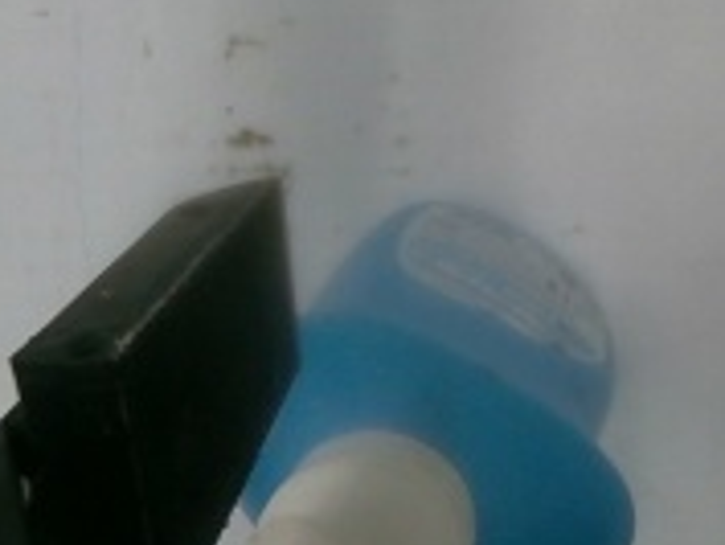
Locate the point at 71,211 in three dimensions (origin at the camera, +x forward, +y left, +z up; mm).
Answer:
(347, 103, 23)

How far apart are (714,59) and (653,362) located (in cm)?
11.0

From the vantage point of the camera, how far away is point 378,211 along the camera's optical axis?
0.322m

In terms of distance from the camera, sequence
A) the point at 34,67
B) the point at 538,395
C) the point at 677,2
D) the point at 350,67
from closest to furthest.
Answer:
the point at 538,395
the point at 677,2
the point at 350,67
the point at 34,67

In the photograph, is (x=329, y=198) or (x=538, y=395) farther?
(x=329, y=198)

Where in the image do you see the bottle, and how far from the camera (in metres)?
(493, 391), 0.164 metres

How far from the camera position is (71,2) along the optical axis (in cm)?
32.9

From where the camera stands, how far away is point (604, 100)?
0.296 meters

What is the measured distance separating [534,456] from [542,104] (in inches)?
6.65

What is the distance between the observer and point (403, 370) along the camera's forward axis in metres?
0.161

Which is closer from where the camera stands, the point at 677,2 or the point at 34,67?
the point at 677,2

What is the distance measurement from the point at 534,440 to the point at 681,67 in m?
0.178

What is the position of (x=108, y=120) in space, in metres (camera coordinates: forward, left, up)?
(0.336, 0.089, 0.055)

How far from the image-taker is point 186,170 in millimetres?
334

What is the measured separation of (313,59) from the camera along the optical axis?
315 millimetres

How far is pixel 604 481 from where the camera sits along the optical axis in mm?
171

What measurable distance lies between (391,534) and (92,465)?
0.224ft

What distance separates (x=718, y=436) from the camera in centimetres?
31.3
